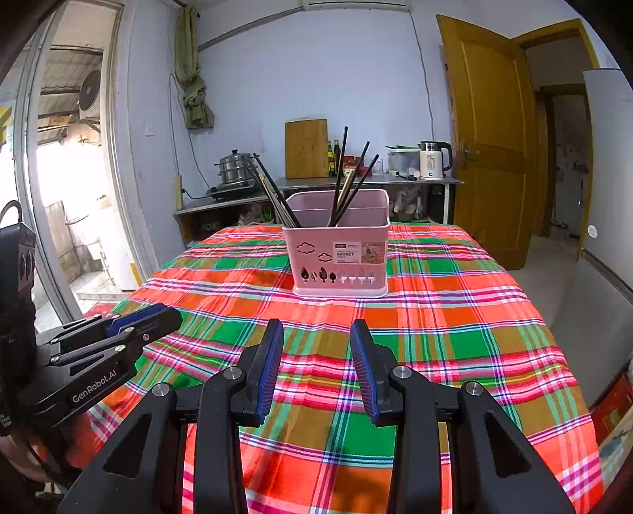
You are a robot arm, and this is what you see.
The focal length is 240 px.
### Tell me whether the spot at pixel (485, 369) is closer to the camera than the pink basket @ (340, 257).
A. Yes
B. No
A

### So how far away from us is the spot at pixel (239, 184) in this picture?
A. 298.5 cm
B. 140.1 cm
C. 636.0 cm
B

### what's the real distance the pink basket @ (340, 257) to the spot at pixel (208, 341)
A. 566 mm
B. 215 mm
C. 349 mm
B

